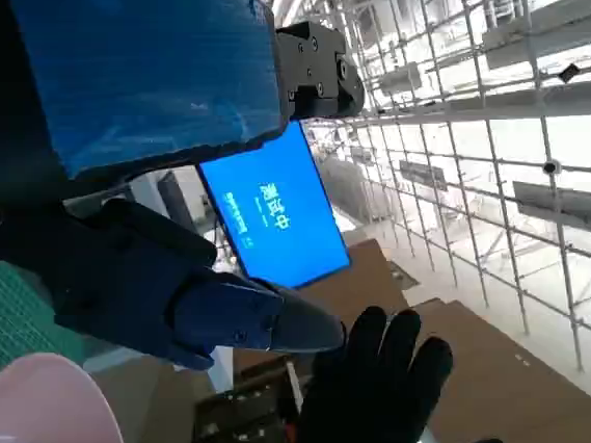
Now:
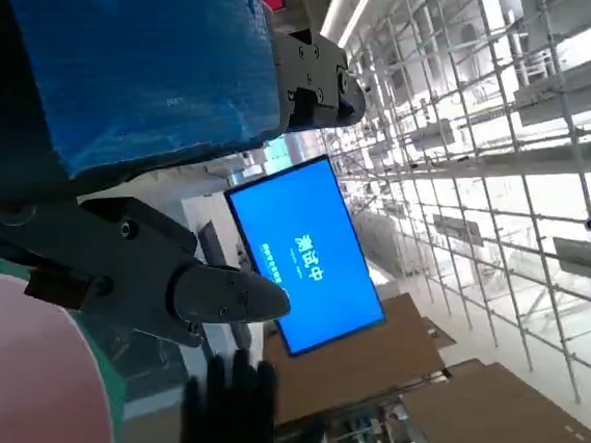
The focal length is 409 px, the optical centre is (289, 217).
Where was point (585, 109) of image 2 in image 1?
[550, 52]
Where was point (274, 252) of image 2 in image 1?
[239, 201]
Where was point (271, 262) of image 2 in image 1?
[236, 211]
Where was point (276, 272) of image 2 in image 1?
[241, 222]
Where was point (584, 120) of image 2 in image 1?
[548, 63]
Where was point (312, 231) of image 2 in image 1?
[277, 180]
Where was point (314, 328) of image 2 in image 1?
[281, 276]
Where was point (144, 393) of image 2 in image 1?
[114, 346]
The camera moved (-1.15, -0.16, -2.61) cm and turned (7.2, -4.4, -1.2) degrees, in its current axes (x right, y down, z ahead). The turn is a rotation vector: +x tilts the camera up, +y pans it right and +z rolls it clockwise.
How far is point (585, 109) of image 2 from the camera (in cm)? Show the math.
Match in image 1: (550, 52)
Lens distortion: small
Without the rotation = (550, 52) rotated by (-7.2, 4.4, 1.2) degrees = (587, 108)
Shift in x = 587 − 585 = 2 px, too small to triangulate
Depth ≈ 251.4 cm
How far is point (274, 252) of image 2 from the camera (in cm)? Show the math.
Match in image 1: (239, 201)
Lens distortion: small
Without the rotation = (239, 201) rotated by (-7.2, 4.4, 1.2) degrees = (270, 252)
Shift in x = 270 − 274 = -4 px, too small to triangulate
Depth ≈ 130.1 cm
